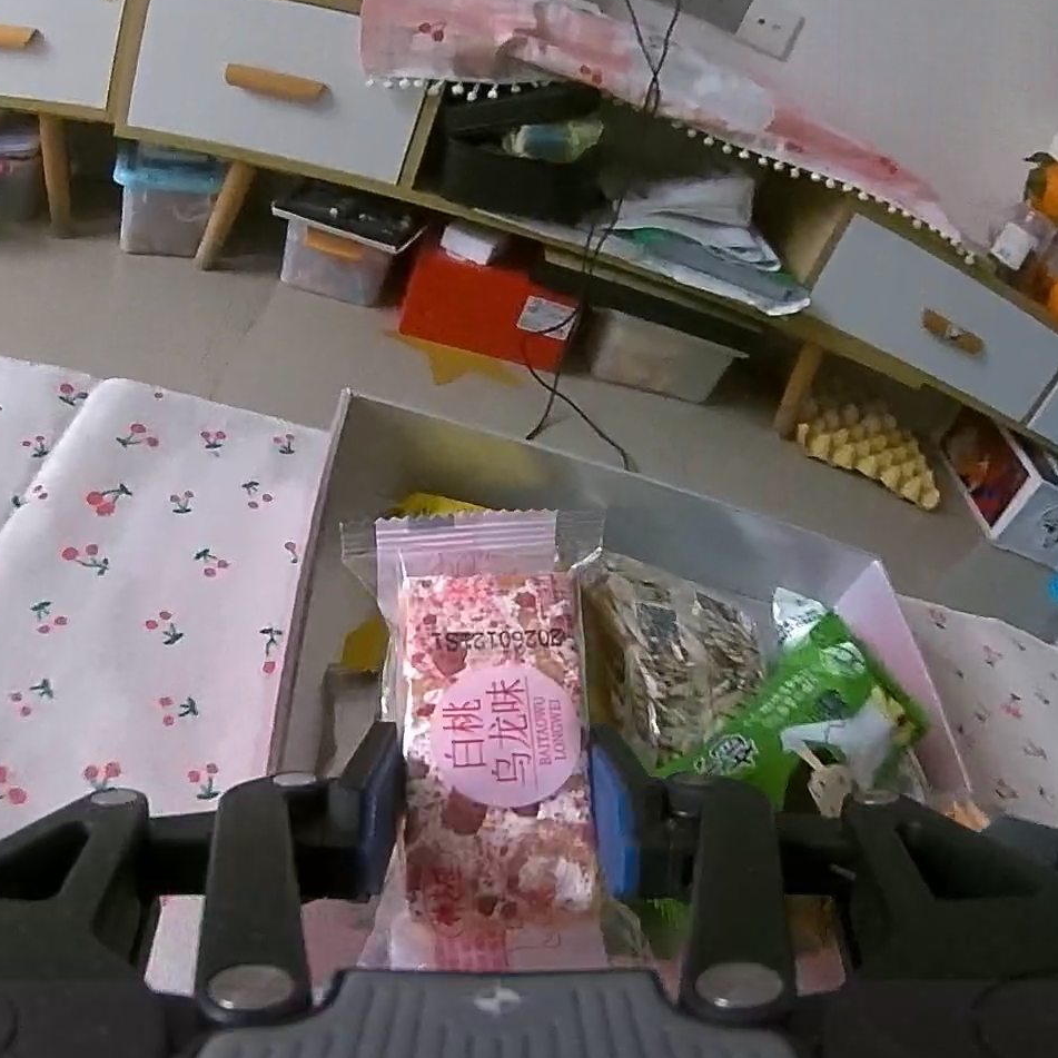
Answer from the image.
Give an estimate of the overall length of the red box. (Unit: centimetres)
22.4
